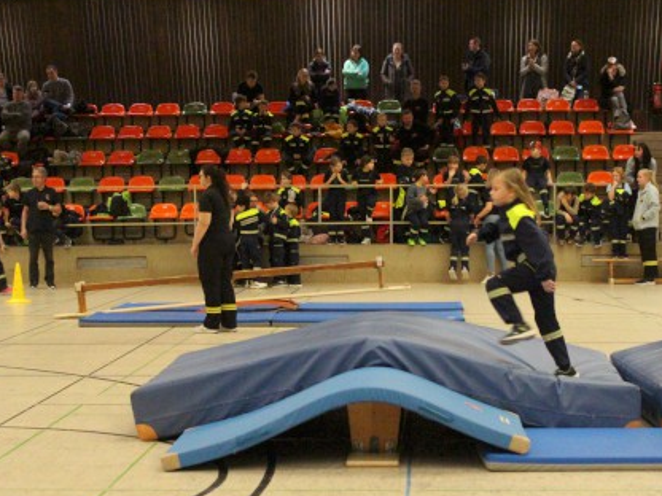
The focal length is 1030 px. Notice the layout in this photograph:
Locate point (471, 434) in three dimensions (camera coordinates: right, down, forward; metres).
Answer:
(0.78, 1.04, 5.73)

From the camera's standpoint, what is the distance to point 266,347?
23.3 ft

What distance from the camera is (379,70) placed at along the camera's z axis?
26.0 metres

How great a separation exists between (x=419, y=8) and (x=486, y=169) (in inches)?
322

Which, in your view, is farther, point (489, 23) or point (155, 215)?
point (489, 23)

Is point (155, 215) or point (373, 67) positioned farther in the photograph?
point (373, 67)

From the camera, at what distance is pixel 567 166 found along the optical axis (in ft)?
69.0

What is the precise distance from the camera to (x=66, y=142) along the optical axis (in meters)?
23.2

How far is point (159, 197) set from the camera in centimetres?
2120

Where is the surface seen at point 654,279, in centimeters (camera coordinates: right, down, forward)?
(554, 53, 1763)

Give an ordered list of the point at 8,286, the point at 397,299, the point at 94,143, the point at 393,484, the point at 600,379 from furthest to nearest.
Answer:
the point at 94,143 → the point at 8,286 → the point at 397,299 → the point at 600,379 → the point at 393,484

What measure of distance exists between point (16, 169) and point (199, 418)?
16137mm

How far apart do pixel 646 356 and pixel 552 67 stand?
62.7ft

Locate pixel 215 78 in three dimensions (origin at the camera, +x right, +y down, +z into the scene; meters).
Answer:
(-2.92, -4.29, 26.29)

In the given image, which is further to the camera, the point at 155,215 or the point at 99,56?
the point at 99,56

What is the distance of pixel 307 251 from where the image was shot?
61.9 ft

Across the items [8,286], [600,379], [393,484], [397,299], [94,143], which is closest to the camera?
[393,484]

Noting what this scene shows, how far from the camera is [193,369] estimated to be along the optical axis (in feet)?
22.7

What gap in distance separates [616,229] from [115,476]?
13.7m

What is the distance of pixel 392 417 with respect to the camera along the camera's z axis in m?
6.04

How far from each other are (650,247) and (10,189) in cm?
1146

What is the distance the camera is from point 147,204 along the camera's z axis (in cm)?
2128

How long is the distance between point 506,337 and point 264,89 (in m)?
19.8
